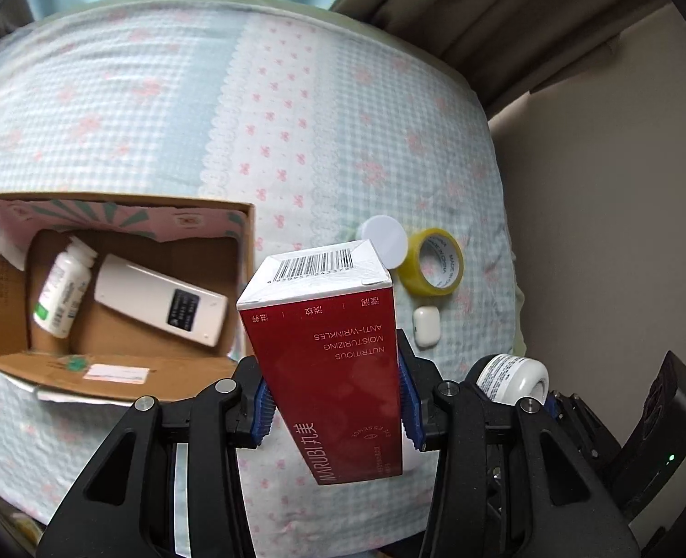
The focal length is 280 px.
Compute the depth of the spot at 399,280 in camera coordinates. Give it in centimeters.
About 41.3 centimeters from the camera.
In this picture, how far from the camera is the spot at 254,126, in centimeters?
It's roughly 35.1 centimeters from the lens.
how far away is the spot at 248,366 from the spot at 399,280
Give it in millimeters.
Roughly 340 millimeters.
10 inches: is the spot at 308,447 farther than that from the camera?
no
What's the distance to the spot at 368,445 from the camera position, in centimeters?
Looks like 10.1 centimeters.
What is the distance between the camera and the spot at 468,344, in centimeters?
Approximately 46.0 centimeters.
